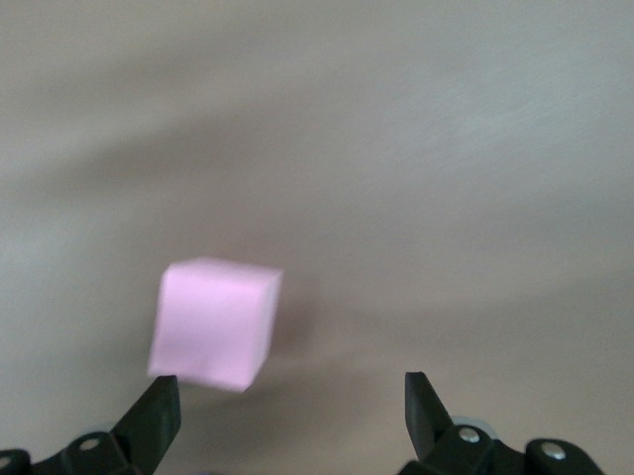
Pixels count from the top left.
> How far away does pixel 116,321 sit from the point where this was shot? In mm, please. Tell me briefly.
Approximately 284 mm.
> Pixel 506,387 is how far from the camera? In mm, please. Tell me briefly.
Maybe 267 mm.
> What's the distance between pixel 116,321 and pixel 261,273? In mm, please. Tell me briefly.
It comes to 117 mm.
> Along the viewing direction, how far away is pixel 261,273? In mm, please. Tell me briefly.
Pixel 261,273 sits about 269 mm away.
